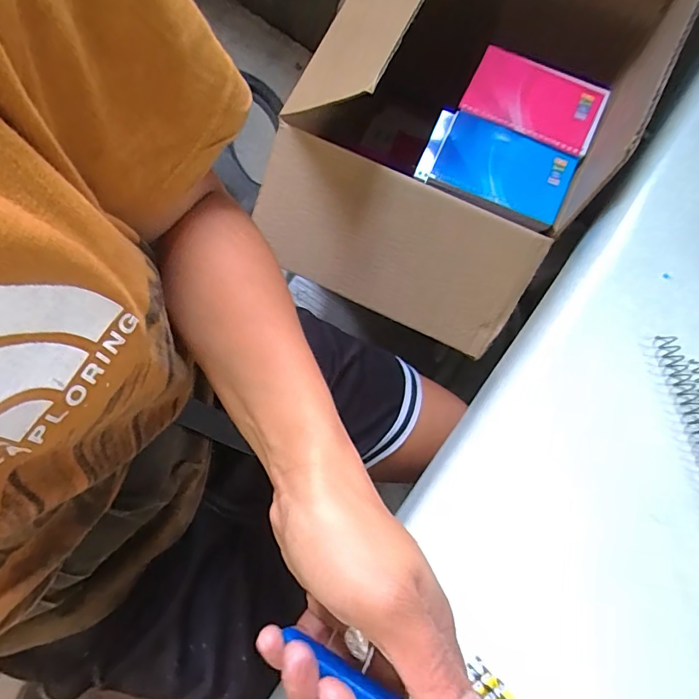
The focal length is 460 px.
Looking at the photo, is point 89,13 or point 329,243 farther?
point 329,243

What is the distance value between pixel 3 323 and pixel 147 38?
133 mm

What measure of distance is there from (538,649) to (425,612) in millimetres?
185

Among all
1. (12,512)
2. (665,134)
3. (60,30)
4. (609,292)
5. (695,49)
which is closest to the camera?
(60,30)

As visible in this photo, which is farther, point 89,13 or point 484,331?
point 484,331

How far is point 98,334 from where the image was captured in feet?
0.65

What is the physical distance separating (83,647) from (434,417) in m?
0.38

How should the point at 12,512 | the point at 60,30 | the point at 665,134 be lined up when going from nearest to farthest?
the point at 60,30, the point at 12,512, the point at 665,134

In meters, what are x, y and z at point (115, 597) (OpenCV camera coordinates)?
(-0.187, 0.198, 0.367)

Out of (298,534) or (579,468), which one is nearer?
(298,534)

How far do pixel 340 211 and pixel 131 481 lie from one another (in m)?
0.33

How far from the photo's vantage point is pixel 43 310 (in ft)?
0.56

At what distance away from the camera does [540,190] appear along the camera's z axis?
457 millimetres

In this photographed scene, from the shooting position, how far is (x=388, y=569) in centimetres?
16.7

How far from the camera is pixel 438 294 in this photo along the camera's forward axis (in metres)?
0.48

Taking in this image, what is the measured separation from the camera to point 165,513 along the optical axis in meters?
0.37

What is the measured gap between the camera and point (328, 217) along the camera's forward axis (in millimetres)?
494

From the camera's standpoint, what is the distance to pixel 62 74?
17.0 centimetres

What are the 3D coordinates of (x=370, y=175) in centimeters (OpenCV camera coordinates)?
(2.1, -17.4, 46.0)

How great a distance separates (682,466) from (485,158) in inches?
12.68

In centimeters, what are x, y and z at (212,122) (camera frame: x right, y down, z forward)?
(-7.1, -11.8, 24.0)

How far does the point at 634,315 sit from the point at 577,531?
15.1cm

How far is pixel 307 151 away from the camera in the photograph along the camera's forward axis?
0.47 metres
